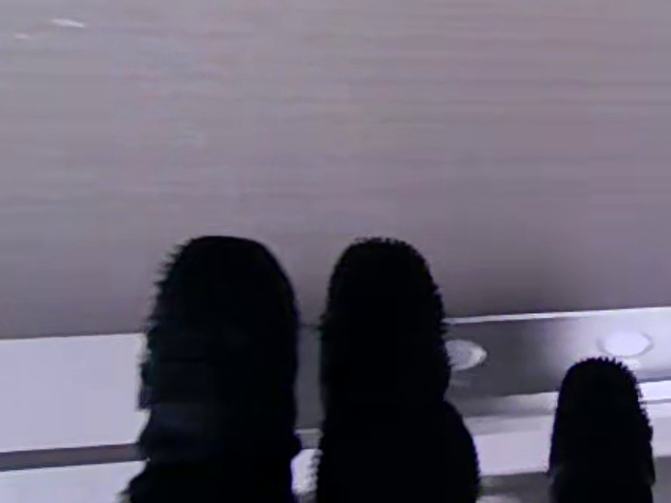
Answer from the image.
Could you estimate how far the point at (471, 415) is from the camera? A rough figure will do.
approx. 0.46 m
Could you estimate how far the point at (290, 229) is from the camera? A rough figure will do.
approx. 0.37 m
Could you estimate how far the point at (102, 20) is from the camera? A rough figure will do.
approx. 0.25 m
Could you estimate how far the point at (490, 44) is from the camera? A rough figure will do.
approx. 0.25 m
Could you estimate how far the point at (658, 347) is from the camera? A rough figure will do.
approx. 0.47 m
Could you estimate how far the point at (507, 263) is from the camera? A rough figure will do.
approx. 0.41 m
